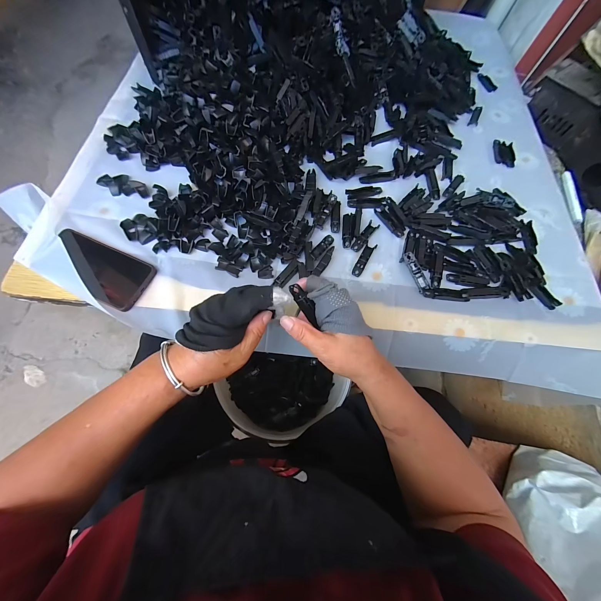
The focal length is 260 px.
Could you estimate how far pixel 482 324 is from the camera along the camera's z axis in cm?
37.0

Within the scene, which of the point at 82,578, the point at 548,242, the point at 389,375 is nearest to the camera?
the point at 82,578

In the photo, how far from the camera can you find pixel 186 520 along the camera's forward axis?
0.641ft

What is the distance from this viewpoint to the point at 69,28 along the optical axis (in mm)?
1309

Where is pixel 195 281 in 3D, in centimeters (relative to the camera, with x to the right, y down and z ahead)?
(-15.4, -2.8, 38.2)

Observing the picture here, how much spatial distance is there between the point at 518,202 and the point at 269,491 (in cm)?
58.2

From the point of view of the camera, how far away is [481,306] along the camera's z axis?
14.91 inches

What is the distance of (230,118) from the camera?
0.446 m

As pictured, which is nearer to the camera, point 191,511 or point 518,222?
point 191,511

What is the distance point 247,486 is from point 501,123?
0.777 meters

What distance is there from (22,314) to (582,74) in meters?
1.640

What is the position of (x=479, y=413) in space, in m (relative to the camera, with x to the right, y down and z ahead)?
(0.471, 0.297, 0.684)

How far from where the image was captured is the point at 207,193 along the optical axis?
16.75 inches

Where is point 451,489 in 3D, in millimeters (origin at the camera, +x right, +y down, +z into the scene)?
(158, 198, 272)

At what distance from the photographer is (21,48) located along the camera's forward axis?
125.0 centimetres

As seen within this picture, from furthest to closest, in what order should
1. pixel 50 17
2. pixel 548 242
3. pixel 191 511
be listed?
pixel 50 17
pixel 548 242
pixel 191 511

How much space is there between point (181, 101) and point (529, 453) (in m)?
0.827

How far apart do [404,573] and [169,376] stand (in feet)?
0.794

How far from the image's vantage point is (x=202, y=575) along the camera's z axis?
6.39 inches

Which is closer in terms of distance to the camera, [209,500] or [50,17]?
[209,500]

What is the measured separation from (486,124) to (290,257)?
52.2 centimetres

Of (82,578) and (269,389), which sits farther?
(269,389)

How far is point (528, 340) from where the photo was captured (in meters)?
0.363
